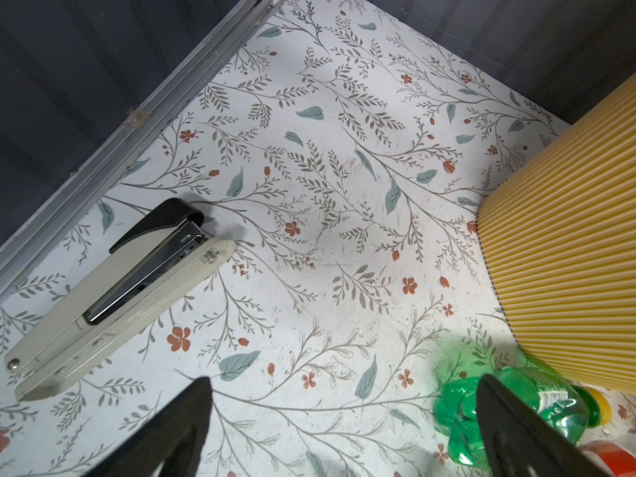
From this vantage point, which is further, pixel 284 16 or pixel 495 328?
pixel 284 16

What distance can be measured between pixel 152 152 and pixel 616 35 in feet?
1.77

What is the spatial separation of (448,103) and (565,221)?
220 millimetres

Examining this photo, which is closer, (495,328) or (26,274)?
(26,274)

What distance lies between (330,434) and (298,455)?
2.8 cm

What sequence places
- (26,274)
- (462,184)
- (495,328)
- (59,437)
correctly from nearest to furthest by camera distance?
(59,437), (26,274), (495,328), (462,184)

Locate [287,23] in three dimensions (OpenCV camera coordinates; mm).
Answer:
(-37, -257, 348)

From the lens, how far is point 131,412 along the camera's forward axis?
0.21 metres

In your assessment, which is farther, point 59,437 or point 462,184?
point 462,184

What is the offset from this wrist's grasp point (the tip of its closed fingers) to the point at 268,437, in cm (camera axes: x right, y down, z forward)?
(-4.6, 9.4, 12.1)

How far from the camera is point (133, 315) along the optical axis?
8.60 inches

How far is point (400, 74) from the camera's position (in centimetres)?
34.7

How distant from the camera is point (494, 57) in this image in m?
0.37

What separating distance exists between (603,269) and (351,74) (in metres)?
0.31

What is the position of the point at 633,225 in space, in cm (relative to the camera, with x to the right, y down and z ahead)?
(19.4, -0.7, 14.6)

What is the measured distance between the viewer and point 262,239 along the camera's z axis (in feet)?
0.85

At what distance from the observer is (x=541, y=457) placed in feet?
0.19

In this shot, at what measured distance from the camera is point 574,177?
0.18 m

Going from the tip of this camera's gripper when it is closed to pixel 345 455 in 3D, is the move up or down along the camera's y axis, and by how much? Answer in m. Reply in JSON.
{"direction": "down", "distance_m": 0.113}

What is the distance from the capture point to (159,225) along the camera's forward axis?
0.742 ft

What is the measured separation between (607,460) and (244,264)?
0.33 meters

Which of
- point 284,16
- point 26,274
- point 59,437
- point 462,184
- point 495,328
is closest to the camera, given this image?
point 59,437

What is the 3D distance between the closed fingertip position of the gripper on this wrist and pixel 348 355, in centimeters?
15.2

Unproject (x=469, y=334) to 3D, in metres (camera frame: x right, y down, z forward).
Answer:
(0.152, 0.090, 0.253)

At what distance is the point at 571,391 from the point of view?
205mm

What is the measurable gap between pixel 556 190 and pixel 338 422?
24.8cm

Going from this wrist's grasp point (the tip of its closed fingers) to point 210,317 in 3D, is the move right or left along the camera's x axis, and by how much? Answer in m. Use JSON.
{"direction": "left", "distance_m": 0.097}
